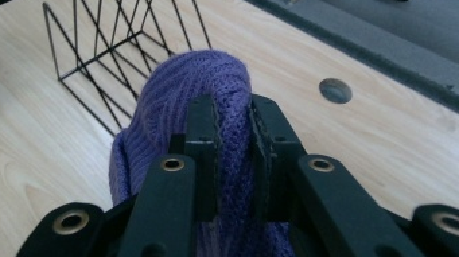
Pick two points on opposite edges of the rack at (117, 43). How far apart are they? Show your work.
True size ≈ 26.1 cm
Edges: (57, 77), (200, 16)
Apparent size = √((200 - 57)² + (77 - 16)²) = 155 px
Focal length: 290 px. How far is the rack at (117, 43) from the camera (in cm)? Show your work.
Depth = focal length · true size / apparent size = 290 · 26.1 / 155 = 48.8 cm
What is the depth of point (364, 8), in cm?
154.8
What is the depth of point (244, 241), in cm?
8.9
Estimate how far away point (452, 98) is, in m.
1.199
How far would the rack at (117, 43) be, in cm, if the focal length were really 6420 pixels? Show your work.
Depth = focal length · true size / apparent size = 6420 · 26.1 / 155 = 1081.0 cm
